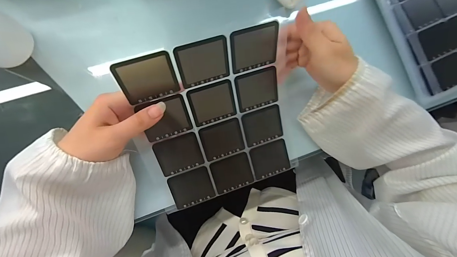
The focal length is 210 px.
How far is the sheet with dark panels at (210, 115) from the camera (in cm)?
26.5
